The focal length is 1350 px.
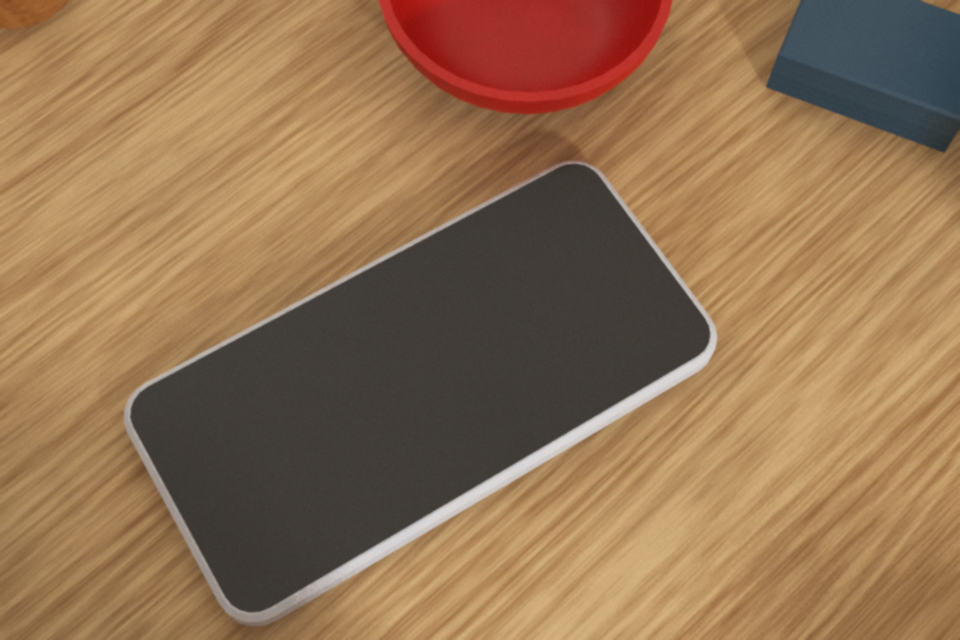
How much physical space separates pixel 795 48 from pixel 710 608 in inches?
6.33

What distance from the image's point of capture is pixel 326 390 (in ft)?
1.152

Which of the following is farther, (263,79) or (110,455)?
(263,79)

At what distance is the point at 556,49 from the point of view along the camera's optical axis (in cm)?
40.1

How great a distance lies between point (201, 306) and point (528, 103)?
0.105m

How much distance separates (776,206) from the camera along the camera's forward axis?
1.264ft

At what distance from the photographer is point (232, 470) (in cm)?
34.2

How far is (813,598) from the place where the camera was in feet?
1.113

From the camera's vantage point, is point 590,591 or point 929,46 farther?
point 929,46

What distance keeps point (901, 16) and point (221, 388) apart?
0.221 metres

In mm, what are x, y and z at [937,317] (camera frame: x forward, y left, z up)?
(372, -126, 1)

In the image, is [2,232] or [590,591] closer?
[590,591]

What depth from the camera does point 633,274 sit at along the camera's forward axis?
1.202ft

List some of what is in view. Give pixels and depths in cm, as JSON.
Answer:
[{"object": "phone", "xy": [414, 388], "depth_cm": 35.2}]

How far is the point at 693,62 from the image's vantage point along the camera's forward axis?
40.5 centimetres

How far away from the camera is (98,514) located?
34.5cm

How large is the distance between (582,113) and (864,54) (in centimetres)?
8.2

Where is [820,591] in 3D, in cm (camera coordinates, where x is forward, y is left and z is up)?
(34.0, -8.6, -6.9)
